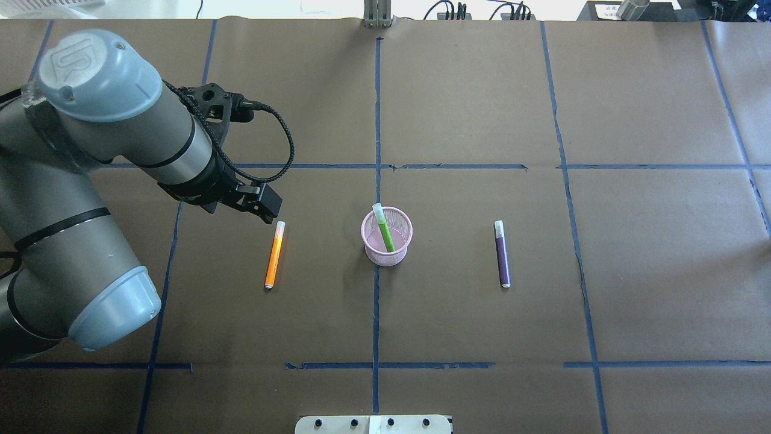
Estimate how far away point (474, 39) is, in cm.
102.1
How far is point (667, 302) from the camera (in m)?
0.799
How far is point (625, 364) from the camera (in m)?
0.762
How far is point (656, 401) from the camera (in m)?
0.739
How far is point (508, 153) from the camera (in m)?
0.910
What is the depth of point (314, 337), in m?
0.770
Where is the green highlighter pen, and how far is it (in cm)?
(377, 210), 75.2 cm
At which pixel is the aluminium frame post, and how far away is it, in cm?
(377, 13), 99.2 cm
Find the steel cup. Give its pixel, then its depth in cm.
(629, 10), 107.2 cm
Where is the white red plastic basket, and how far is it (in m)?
(8, 8), 1.141 m
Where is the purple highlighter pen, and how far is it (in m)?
(503, 258), 0.818 m
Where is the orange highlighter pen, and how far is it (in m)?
(279, 229), 0.841 m
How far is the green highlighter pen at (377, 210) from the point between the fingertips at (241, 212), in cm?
23.7
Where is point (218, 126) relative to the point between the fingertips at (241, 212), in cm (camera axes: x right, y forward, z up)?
2.6, -14.7, 9.6
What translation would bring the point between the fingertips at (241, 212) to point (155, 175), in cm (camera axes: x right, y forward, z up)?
-2.1, -19.2, 3.6
